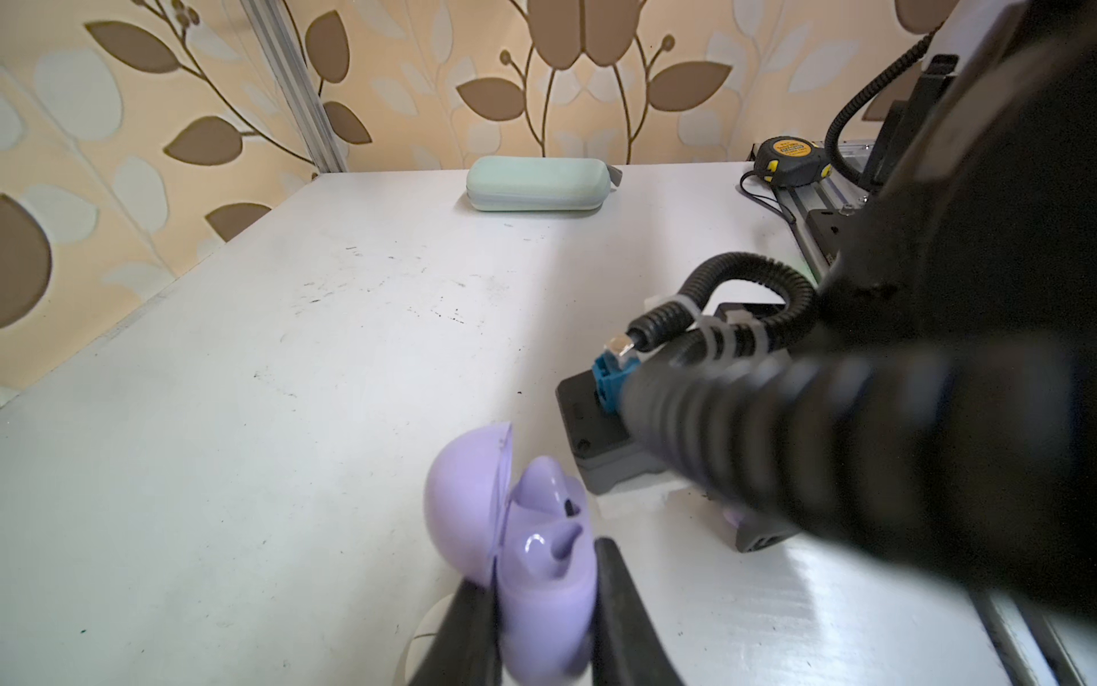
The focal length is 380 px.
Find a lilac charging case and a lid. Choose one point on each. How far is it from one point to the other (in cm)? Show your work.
Lilac charging case: pixel (523, 534), depth ≈ 7.9 cm
Lid: pixel (466, 489), depth ≈ 8.2 cm
Gap in the image plane ≈ 1.5 cm
Depth gap = 8.2 − 7.9 = 0.3 cm
Straight-line distance = √(gap in the image plane² + depth gap²) = √(1.5² + 0.3²) = 1.5 cm
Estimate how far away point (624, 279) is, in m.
0.375
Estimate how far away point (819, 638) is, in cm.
17.5
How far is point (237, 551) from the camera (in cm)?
22.8
